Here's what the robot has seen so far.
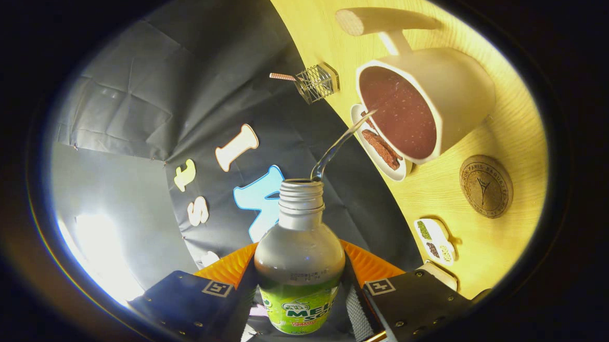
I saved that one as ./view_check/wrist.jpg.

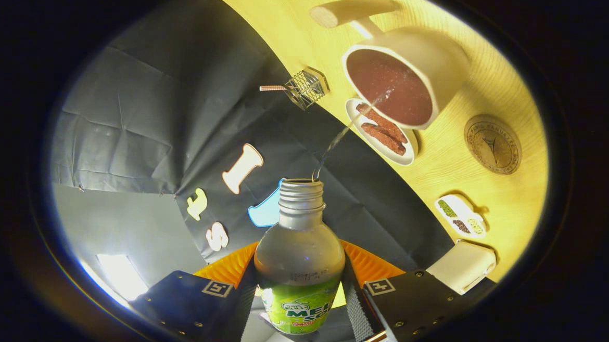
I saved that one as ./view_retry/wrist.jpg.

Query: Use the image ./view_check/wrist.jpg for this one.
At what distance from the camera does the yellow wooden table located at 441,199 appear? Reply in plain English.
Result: In camera coordinates, the yellow wooden table located at 441,199 has a depth of 211 mm.
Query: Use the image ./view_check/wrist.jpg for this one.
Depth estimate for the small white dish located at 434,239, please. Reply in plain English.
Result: The small white dish located at 434,239 lies at roughly 242 mm from the camera.
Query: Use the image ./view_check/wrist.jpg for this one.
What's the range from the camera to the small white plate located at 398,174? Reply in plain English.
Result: The estimated depth of the small white plate located at 398,174 from the camera is 311 mm.
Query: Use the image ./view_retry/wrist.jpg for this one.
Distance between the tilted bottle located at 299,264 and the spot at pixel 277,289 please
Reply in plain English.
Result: From the tilted bottle located at 299,264 to the spot at pixel 277,289 it is 31 mm.
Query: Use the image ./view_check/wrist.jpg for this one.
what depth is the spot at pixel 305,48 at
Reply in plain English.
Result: The range from the camera to the spot at pixel 305,48 is 371 mm.
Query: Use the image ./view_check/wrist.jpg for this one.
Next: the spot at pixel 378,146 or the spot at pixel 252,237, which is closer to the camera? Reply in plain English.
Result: Of the spot at pixel 378,146 and the spot at pixel 252,237, the shallower in depth is the spot at pixel 378,146.
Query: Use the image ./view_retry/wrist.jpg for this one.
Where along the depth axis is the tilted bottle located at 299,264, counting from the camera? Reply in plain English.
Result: From the lens, the tilted bottle located at 299,264 is about 86 mm away.
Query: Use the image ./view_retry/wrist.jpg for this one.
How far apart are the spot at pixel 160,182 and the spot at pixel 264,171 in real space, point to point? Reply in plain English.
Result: The direct distance between the spot at pixel 160,182 and the spot at pixel 264,171 works out to 1008 mm.
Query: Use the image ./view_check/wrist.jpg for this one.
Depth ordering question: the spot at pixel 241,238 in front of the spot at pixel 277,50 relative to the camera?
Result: no
